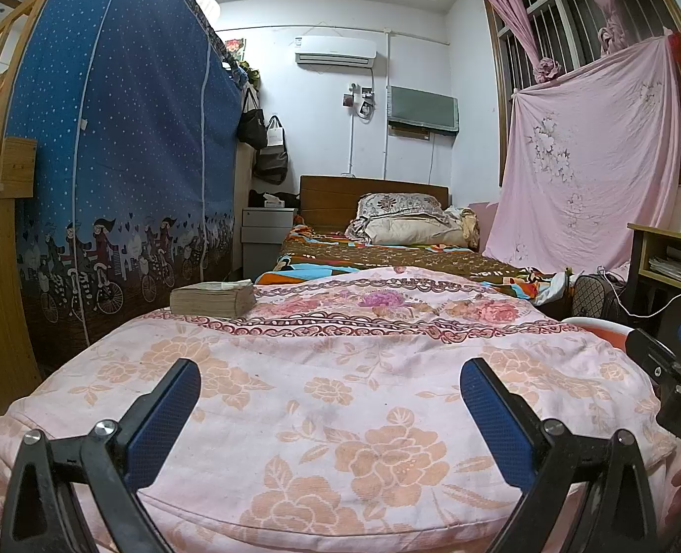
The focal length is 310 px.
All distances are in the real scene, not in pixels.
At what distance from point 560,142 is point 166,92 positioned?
1.958 metres

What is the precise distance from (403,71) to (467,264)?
89.20 inches

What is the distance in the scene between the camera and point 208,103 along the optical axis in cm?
121.4

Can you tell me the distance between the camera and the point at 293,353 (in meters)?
0.254

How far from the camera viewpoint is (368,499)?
0.364ft

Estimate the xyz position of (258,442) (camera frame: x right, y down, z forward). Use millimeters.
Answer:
(-43, 90, 142)

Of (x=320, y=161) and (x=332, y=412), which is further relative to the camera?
(x=320, y=161)

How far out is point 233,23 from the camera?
2293 mm

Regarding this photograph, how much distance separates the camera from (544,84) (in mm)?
1305

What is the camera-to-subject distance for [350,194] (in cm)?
270.6

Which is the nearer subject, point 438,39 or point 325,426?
point 325,426

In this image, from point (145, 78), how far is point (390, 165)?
242.0cm

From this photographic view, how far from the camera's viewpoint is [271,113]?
2582 mm

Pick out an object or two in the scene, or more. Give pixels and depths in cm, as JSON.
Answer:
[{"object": "blue fabric wardrobe", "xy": [134, 159], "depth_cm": 71.0}, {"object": "pink floral cloth", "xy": [332, 372], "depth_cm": 23.7}]

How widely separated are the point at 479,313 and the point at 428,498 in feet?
1.071

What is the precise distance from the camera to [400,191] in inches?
107.53

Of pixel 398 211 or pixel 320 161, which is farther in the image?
pixel 320 161

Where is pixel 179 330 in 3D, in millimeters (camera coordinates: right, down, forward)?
(-162, 55, 275)
